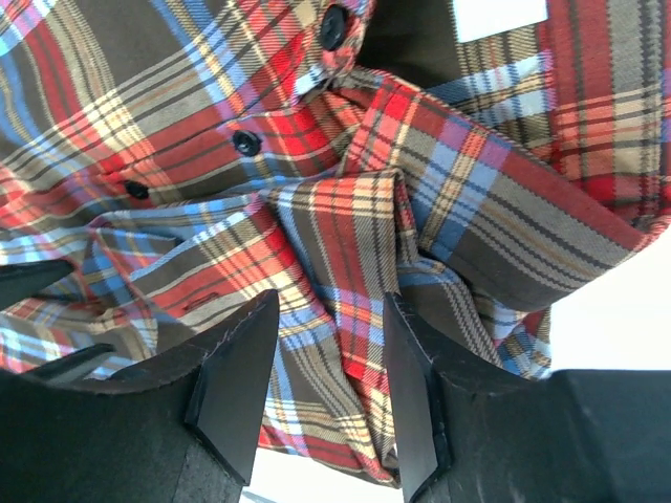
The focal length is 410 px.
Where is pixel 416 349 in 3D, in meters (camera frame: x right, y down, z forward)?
(0.016, 0.022, 0.091)

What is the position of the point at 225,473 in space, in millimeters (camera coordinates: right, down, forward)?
(-25, 48, 87)

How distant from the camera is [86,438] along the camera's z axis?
0.151 ft

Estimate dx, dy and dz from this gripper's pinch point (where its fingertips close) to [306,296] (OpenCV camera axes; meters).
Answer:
(-0.011, 0.002, 0.030)

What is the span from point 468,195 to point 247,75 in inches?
3.77

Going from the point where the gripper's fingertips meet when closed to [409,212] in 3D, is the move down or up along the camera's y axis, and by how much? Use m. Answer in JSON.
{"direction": "up", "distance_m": 0.032}

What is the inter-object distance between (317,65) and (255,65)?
0.110 ft

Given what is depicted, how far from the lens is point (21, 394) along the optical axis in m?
0.037

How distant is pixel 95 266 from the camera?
22.6 cm

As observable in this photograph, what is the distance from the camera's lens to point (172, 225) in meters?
0.187

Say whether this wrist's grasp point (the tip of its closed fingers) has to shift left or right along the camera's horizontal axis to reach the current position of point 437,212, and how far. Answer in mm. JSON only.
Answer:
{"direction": "right", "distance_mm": 38}

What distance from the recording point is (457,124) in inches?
5.02

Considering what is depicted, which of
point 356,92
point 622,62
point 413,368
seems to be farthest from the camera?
point 356,92

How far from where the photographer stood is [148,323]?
25.5cm

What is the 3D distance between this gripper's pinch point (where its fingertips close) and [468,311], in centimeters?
5.3

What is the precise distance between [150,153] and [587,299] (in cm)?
20.1

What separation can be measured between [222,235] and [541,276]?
0.385 ft

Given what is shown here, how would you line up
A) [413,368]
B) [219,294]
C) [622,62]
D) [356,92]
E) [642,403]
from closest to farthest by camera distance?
[642,403], [413,368], [622,62], [356,92], [219,294]

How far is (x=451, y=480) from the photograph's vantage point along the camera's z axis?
6.4 centimetres

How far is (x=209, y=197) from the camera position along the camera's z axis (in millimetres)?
195

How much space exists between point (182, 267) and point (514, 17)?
0.151m

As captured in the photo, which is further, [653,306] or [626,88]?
[653,306]

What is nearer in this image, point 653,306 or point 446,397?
point 446,397

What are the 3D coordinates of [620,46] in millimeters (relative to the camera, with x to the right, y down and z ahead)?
(79, -58, 117)

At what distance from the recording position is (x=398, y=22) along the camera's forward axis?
0.136 metres

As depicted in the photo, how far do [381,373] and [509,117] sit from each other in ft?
0.374
